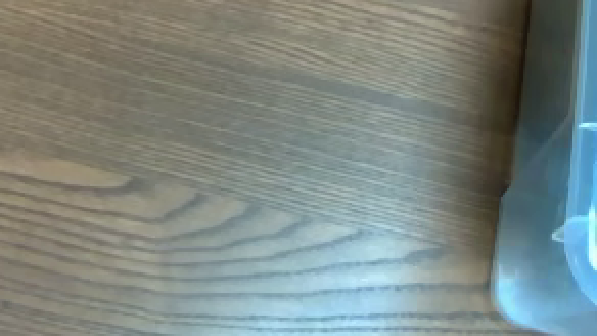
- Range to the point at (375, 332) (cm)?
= 37.3
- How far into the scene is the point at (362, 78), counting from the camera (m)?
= 0.425
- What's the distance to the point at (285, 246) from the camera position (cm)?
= 38.2
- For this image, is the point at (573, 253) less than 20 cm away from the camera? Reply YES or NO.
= NO
